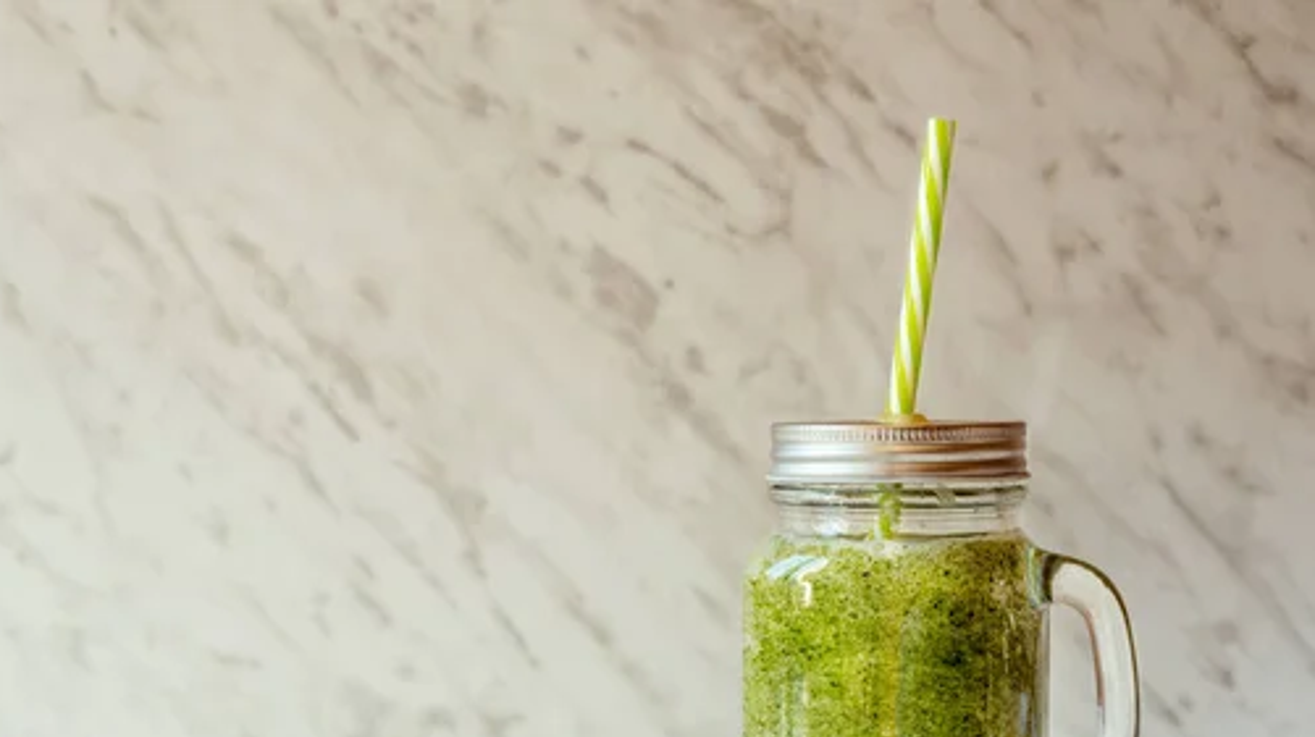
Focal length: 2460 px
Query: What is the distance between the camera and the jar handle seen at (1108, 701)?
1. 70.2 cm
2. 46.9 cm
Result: 1
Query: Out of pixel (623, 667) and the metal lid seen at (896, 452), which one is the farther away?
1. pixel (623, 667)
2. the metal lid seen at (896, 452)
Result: 1
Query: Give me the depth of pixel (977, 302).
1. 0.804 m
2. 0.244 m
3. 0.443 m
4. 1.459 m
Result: 1
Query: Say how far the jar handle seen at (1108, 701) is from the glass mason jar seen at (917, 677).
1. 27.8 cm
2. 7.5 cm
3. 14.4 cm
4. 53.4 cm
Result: 2
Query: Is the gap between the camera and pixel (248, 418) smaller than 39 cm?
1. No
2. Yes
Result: 1
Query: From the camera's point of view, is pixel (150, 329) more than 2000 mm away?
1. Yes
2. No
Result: 2
